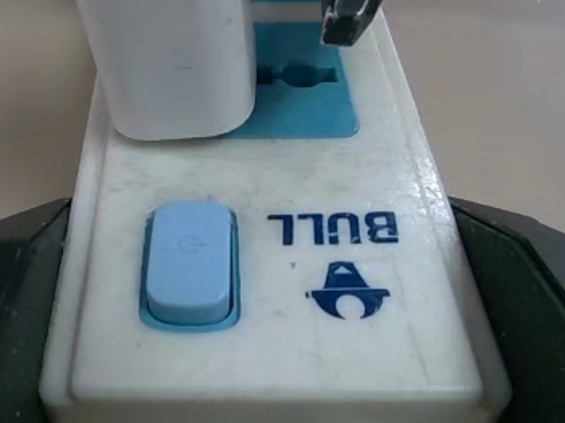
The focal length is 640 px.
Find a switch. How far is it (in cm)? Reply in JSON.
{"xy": [188, 263], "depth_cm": 8.6}
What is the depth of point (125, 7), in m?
0.087
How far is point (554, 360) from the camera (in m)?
0.068
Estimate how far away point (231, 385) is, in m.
0.077
